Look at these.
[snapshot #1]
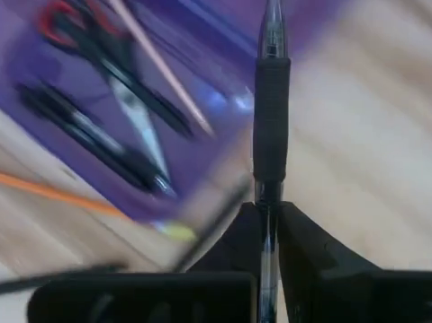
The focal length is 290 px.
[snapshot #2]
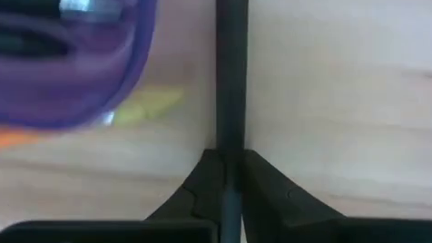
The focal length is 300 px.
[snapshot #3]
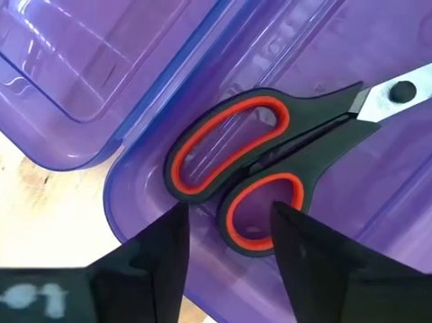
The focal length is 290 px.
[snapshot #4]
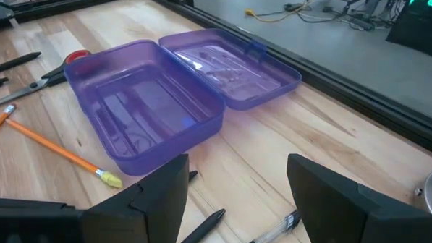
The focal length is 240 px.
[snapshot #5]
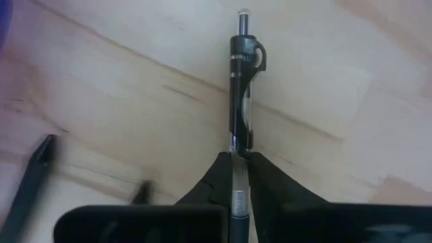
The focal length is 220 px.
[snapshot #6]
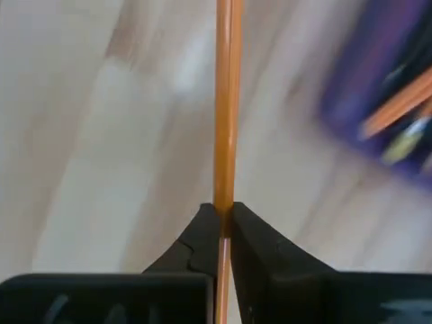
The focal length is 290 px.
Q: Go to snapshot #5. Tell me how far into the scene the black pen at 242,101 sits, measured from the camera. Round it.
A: 10 centimetres.
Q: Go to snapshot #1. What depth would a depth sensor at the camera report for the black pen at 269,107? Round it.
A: 9 centimetres.
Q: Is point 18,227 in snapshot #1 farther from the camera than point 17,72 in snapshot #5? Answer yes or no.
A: Yes.
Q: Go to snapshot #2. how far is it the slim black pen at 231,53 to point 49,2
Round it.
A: 6 centimetres.
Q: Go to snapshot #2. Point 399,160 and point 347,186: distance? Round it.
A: 2 centimetres.
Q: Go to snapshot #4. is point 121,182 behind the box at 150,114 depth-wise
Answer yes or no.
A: No.
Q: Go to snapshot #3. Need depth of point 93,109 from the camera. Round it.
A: 14 centimetres.
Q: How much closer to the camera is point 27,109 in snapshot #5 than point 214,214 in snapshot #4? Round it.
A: 11 centimetres.
